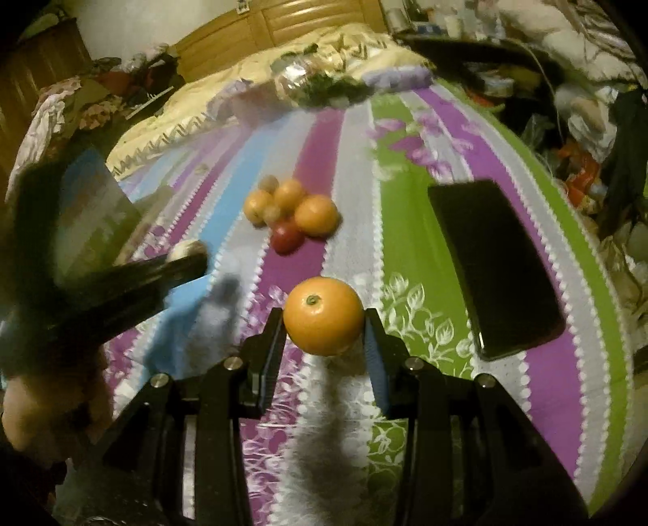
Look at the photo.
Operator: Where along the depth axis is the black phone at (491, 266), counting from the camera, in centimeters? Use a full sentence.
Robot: The black phone at (491, 266) sits 14.9 cm from the camera.
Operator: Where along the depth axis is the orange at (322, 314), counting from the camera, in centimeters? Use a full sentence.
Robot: The orange at (322, 314) sits 10.3 cm from the camera.
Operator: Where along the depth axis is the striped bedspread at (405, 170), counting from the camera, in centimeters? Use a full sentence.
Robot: The striped bedspread at (405, 170) sits 24.4 cm from the camera.
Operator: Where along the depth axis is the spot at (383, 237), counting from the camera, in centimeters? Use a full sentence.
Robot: The spot at (383, 237) sits 20.2 cm from the camera.
